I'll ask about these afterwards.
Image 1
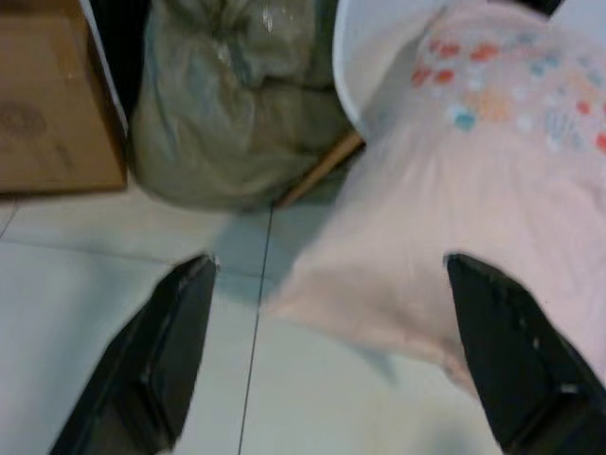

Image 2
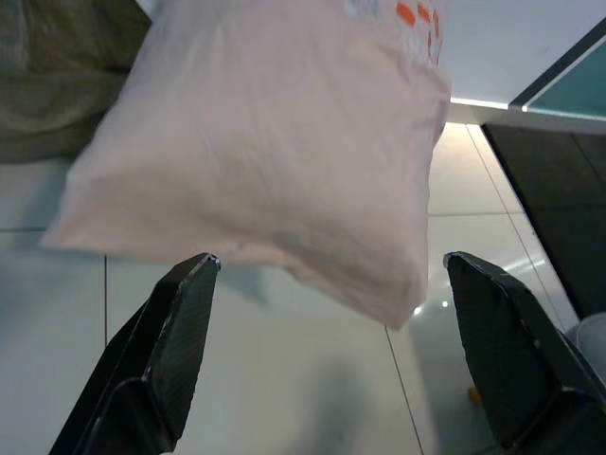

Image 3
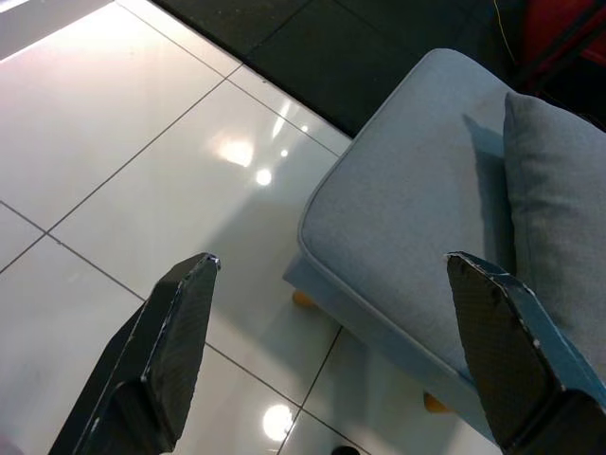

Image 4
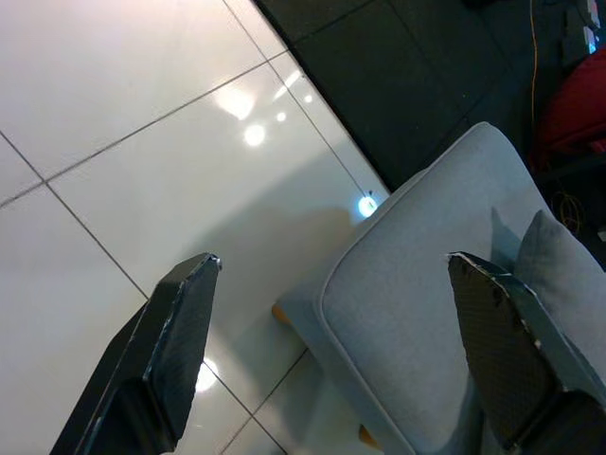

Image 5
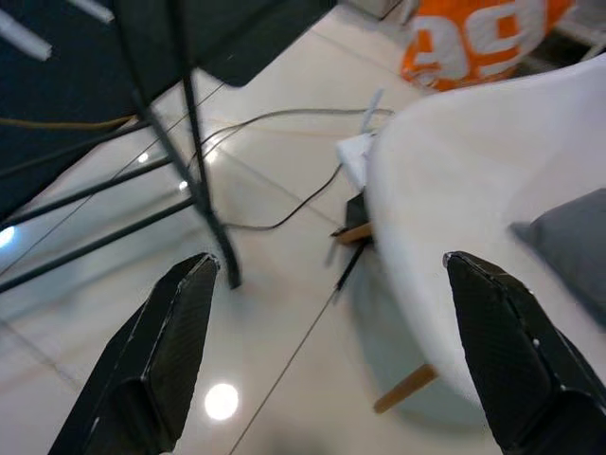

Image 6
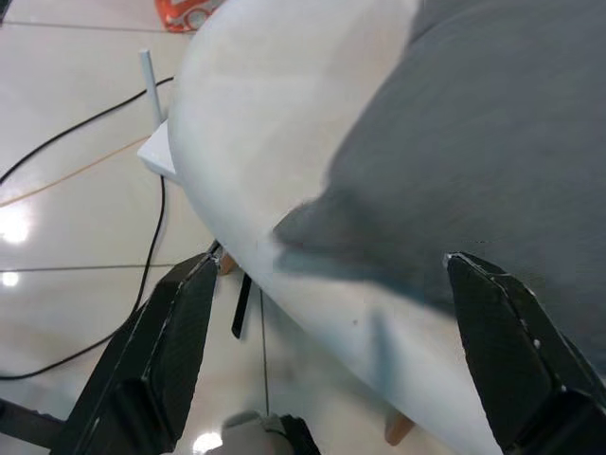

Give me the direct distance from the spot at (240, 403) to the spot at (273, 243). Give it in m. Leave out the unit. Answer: 0.440
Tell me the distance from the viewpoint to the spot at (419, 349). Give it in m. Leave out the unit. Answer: 0.209
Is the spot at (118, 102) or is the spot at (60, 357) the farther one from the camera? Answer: spot at (118, 102)
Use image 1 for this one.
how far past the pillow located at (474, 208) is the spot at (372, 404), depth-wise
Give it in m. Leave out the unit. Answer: 0.429
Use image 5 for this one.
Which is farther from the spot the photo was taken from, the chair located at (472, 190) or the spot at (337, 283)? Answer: spot at (337, 283)
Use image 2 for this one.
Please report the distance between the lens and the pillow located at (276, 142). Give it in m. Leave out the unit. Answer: 0.364
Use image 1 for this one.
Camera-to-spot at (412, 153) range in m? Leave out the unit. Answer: 0.436
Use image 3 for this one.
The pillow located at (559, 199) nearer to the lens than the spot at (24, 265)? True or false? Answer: True.
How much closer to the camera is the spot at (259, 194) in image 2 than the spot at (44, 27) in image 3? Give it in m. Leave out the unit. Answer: 0.544
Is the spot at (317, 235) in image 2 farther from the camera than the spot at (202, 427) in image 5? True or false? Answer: False.
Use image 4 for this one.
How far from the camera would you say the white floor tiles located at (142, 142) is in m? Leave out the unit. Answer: 0.791
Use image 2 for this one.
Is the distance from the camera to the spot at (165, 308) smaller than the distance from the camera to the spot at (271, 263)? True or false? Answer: True.
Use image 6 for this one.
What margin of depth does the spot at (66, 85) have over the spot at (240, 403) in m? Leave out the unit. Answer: 0.209
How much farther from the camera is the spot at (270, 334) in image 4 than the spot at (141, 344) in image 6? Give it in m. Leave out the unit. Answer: 0.759
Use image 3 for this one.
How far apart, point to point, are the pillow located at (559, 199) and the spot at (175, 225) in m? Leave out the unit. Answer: 0.678
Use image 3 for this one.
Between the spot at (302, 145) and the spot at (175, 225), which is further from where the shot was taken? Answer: spot at (302, 145)
